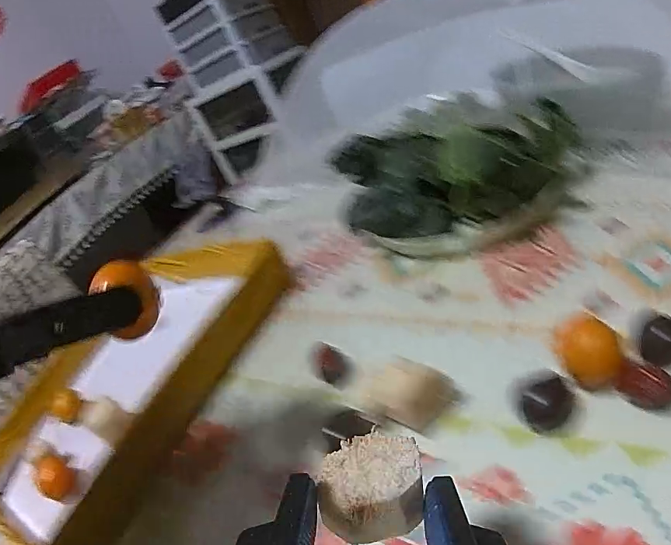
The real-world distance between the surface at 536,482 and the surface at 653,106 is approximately 14.0 inches.
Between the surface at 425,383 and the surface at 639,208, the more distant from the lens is the surface at 639,208.
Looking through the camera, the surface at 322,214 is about 20.7 inches away.
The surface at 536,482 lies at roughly 7.2 inches from the camera.
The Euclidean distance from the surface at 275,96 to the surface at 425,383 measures 56.9 inches.
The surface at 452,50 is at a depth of 21.2 inches.
